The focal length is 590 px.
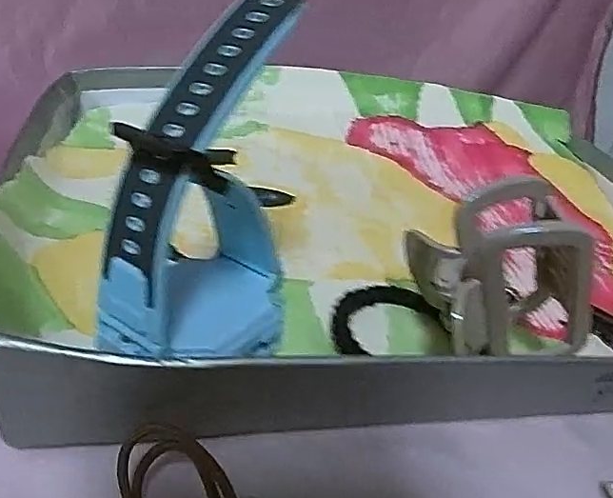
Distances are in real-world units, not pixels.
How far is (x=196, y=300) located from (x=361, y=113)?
22.8 cm

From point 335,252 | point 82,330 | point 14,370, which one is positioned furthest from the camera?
point 335,252

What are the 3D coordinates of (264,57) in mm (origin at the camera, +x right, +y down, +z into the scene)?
(-9, -45, 131)

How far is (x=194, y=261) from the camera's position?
181 mm

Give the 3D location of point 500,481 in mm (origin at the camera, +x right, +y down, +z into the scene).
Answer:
(57, 63, 152)

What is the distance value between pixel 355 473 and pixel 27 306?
0.340 ft

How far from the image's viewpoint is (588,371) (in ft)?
0.520

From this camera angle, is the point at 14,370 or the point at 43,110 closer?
the point at 14,370

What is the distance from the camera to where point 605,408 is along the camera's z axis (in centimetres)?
18.3

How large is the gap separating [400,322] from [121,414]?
0.104 metres

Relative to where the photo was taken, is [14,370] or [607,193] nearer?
[14,370]

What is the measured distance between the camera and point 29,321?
14.9 cm

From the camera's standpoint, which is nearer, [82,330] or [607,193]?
[82,330]

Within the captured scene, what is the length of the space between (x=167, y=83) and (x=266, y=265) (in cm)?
20.3

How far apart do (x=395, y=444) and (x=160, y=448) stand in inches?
2.55

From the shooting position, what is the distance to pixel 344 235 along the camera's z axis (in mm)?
248

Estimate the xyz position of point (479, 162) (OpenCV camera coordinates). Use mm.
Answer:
(107, -59, 357)

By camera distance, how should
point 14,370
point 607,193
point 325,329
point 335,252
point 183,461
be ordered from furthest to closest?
point 607,193
point 335,252
point 325,329
point 183,461
point 14,370

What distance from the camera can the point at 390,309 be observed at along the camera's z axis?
20.5 centimetres

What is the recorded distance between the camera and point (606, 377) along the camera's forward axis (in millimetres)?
164

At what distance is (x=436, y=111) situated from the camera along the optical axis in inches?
14.81

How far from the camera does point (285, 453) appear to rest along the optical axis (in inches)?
5.76

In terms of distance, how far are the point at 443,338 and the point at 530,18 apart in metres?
1.033
